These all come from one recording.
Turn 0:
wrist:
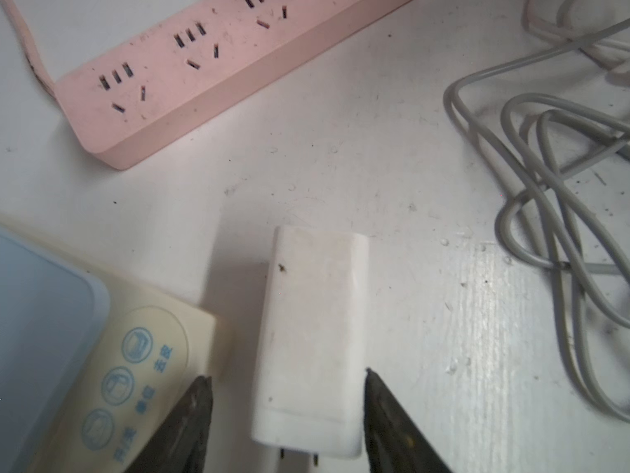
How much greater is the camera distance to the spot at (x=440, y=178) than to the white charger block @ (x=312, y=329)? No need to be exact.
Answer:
8 centimetres
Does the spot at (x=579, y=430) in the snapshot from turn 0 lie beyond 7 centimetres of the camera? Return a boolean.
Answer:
true
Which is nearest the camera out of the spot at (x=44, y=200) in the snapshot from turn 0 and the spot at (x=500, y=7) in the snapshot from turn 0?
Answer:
the spot at (x=44, y=200) in the snapshot from turn 0
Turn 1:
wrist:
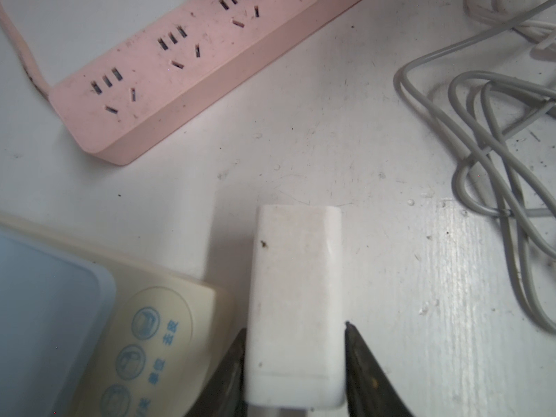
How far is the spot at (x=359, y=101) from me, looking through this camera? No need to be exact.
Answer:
15 centimetres
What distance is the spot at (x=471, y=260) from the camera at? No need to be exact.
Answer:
12 centimetres
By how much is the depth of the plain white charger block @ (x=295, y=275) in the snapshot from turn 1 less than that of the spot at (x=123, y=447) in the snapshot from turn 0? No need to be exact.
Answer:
2 centimetres
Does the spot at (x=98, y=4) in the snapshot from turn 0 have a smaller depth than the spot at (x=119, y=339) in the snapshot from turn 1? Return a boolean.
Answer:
false
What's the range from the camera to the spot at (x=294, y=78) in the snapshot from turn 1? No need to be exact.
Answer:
16 centimetres
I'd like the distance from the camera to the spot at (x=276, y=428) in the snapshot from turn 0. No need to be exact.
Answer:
7 centimetres
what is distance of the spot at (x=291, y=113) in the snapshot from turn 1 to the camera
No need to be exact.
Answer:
15 centimetres
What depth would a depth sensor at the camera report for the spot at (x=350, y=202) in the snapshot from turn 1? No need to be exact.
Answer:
13 centimetres
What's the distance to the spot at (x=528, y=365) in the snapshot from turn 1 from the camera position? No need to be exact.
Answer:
10 centimetres
